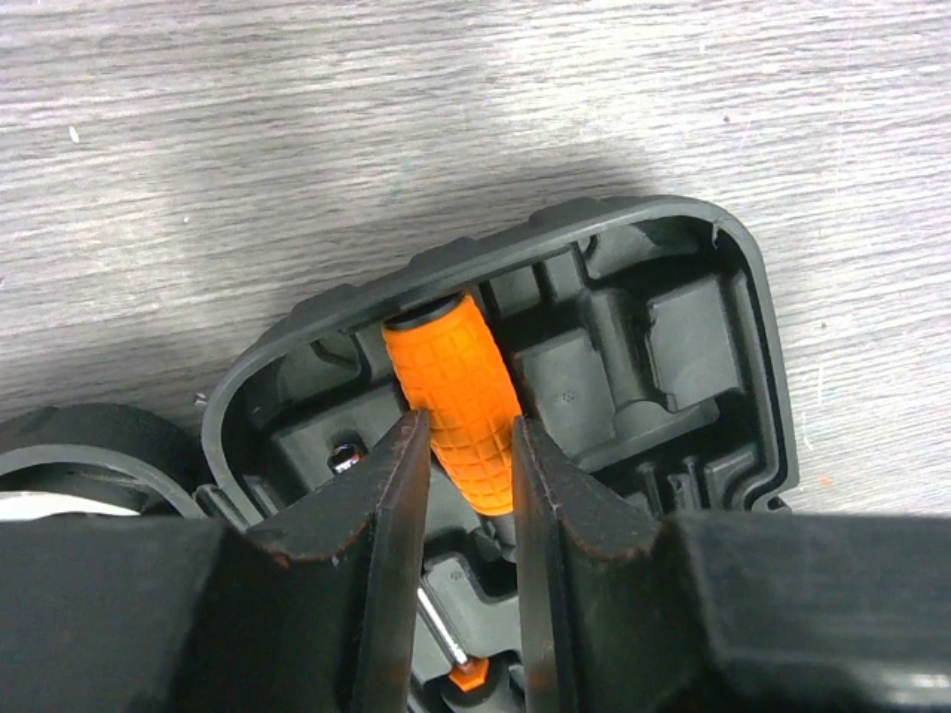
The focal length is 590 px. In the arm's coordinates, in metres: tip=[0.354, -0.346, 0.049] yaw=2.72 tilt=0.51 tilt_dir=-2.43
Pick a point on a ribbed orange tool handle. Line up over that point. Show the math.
Ribbed orange tool handle: pixel (448, 360)
Going straight down, the gripper lands at: (467, 425)
Error right in the image ≈ -0.005 m
Error up in the image ≈ 0.019 m
Image right, in the arm's axes = (cos(yaw), sin(yaw)) = (cos(2.72), sin(2.72)) = (-0.912, 0.409)
Image up, in the arm's axes = (-sin(yaw), cos(yaw)) = (-0.409, -0.912)
Move = error right × image right + error up × image up = -0.005 × (-0.912, 0.409) + 0.019 × (-0.409, -0.912) = (-0.003, -0.019) m
New position = tip + move = (0.354, -0.346) + (-0.003, -0.019) = (0.351, -0.365) m
Length of the move = √((-0.003)² + (-0.019)²) = 0.019 m
Lined up before moving (within 0.02 m)? 0.019 < 0.02, so yes
